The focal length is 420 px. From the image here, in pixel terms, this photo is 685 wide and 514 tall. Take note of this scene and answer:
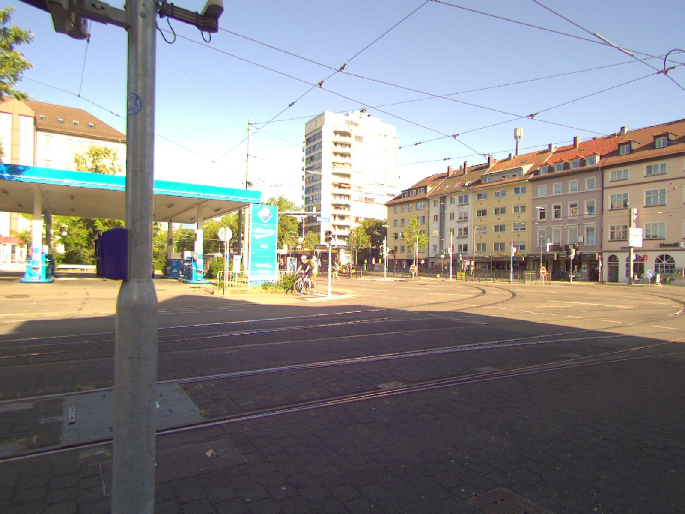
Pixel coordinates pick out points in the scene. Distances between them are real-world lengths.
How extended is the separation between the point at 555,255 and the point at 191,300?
5789cm

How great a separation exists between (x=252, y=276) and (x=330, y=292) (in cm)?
370

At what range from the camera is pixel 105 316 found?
1002cm

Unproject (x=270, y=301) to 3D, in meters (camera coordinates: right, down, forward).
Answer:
(-2.63, 1.54, 15.09)

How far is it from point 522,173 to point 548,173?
444 cm

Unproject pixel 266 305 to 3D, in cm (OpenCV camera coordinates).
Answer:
(-242, 147, 1319)

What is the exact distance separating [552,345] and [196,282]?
777 inches

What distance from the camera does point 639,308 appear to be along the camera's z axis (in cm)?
1387

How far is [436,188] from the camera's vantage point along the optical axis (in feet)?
265

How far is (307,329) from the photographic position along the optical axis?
27.0 feet

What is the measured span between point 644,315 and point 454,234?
66.3 meters

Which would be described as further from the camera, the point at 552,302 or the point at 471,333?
the point at 552,302

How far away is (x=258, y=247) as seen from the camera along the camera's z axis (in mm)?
19633

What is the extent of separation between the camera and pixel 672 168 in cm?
5033

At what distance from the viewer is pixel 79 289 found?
16.6 metres

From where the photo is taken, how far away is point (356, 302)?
47.9 ft

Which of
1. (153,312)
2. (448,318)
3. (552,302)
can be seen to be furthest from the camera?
(552,302)

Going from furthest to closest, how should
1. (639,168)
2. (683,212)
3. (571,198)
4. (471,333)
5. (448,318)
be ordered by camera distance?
(571,198)
(639,168)
(683,212)
(448,318)
(471,333)

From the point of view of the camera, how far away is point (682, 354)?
6911mm

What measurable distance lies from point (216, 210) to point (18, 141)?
34.4 meters

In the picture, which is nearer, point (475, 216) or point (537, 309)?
point (537, 309)

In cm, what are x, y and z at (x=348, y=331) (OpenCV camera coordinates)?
(11, 140, 822)

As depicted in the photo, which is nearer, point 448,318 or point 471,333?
point 471,333
